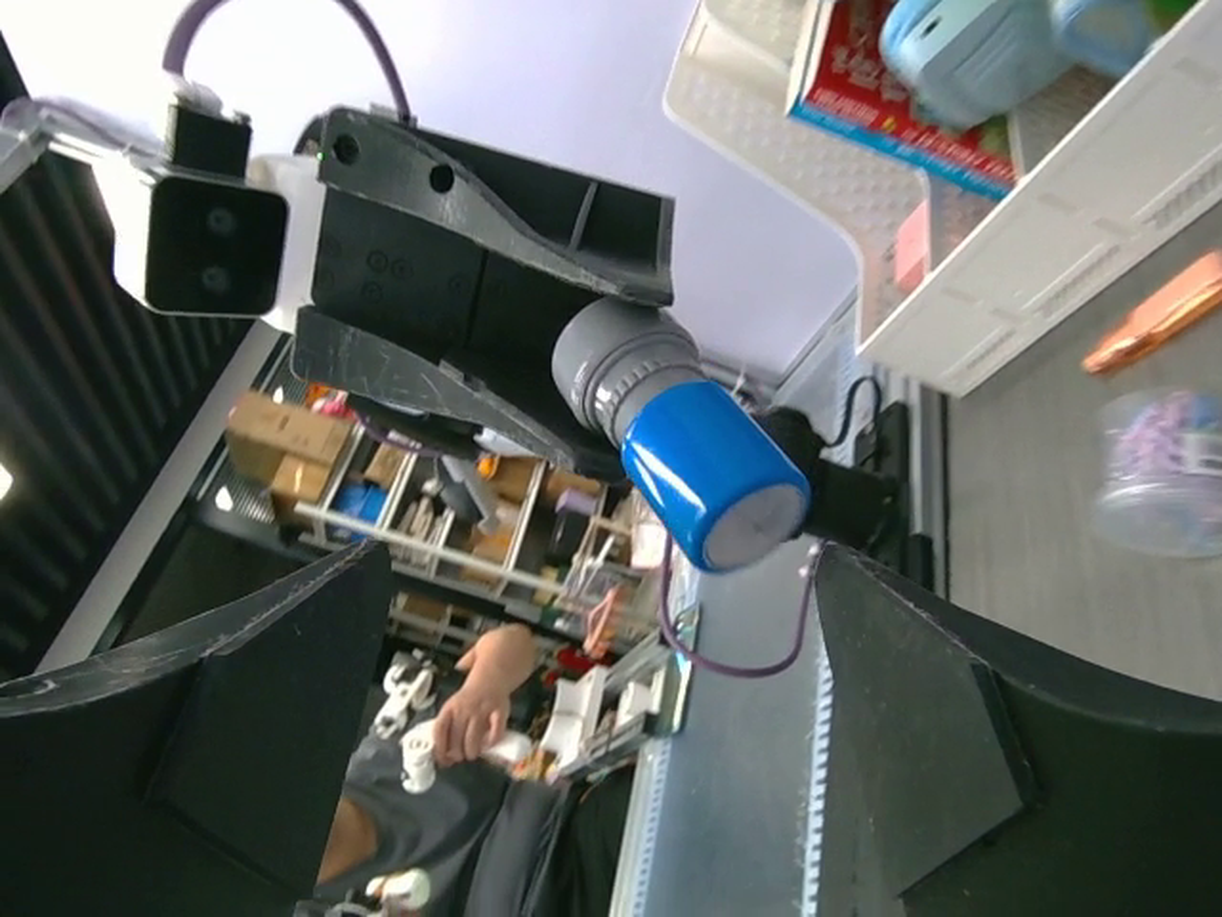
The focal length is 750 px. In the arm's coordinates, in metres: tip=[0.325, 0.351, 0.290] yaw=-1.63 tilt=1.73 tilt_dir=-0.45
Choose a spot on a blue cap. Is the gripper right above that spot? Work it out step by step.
Blue cap: at (684, 444)
Going straight down, the gripper lands: right of the picture
Offset right in the picture ≈ 0.027 m (as if seen from straight overhead; perspective puts the point's pixel left of the landing spot)
Offset up in the picture ≈ 0.001 m
Picture right, in the arm's axes = (cos(yaw), sin(yaw)) = (cos(-1.63), sin(-1.63)) = (-0.059, -0.998)
Picture up, in the arm's axes = (-sin(yaw), cos(yaw)) = (0.998, -0.059)
Move = offset right × picture right + offset up × picture up = 0.027 × (-0.059, -0.998) + 0.001 × (0.998, -0.059) = (-0.001, -0.027) m
New position = tip + move = (0.325, 0.351) + (-0.001, -0.027) = (0.324, 0.324) m
Distance to move = √((-0.001)² + (-0.027)²) = 0.027 m
Lined up (within 0.02 m)? 0.027 ≥ 0.02, so no
